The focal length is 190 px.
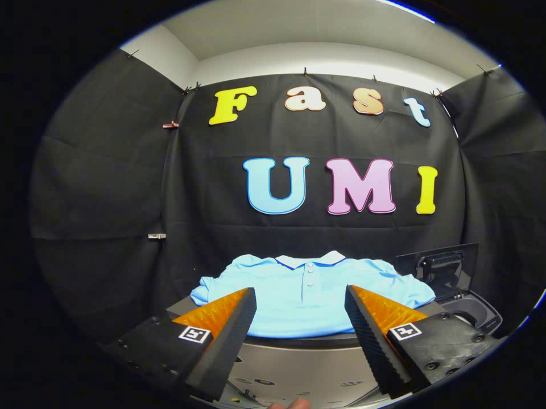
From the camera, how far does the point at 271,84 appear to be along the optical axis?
958 mm

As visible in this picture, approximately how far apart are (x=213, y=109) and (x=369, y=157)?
3.254ft

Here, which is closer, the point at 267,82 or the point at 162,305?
the point at 162,305

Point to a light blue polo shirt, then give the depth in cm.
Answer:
(302, 295), 24.5 cm

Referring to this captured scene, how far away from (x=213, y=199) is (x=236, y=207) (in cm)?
13.8

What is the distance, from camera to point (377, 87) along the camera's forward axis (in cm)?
86.5

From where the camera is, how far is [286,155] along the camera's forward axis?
0.928m

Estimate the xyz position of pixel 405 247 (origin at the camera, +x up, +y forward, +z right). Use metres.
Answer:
(-0.276, 0.834, 0.738)

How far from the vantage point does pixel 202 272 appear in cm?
96.7

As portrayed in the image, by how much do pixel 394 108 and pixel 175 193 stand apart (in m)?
1.476

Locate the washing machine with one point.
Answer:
(296,363)

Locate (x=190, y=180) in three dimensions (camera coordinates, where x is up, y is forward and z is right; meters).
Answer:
(0.158, 0.982, -0.470)

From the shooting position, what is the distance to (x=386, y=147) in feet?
2.819

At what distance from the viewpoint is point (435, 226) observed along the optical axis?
2.633 ft

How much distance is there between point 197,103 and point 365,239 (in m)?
1.435

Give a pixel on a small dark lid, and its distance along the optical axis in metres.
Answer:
(439, 266), 0.364 metres

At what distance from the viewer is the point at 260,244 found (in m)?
0.930

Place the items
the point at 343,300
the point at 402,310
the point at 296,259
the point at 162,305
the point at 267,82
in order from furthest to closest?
the point at 267,82, the point at 162,305, the point at 296,259, the point at 343,300, the point at 402,310

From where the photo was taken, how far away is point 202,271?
0.967m

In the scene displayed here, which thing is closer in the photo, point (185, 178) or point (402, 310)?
point (402, 310)
